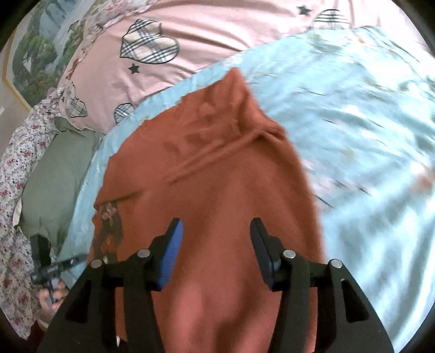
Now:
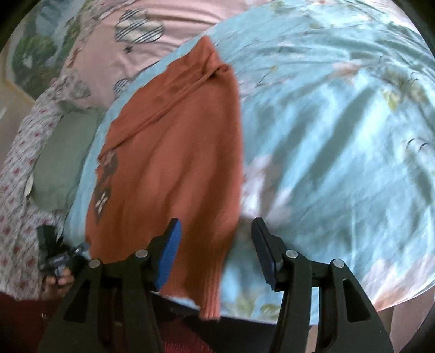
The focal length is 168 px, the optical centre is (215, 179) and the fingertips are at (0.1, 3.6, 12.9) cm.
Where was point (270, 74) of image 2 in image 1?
[346, 164]
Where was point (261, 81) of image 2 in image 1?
[336, 175]
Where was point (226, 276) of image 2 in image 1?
out of view
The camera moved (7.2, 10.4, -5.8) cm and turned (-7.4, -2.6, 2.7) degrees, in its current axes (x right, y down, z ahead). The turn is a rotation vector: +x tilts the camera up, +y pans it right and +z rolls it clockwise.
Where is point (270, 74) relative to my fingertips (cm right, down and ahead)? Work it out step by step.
Same point in image 1: (346, 164)
Lens distortion: too large to triangulate
Depth ≈ 18.7 cm
Right of the camera ≈ 7.6 cm
Down from the camera ≈ -14.3 cm
Offset = (right, down, depth) - fingertips = (7.6, -14.3, 18.7) - (0.1, 3.6, 12.9) = (7.5, -17.9, 5.8) cm
Would closing now pinch that exact spot? no
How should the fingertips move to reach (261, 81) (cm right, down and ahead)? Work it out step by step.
Same point in image 1: (336, 175)
Lens distortion: too large to triangulate
Depth ≈ 19.1 cm
Right of the camera ≈ 6.1 cm
Down from the camera ≈ -13.1 cm
Offset = (right, down, depth) - fingertips = (6.1, -13.1, 19.1) - (0.1, 3.6, 12.9) = (6.0, -16.7, 6.2) cm
Would closing now pinch that exact spot? no
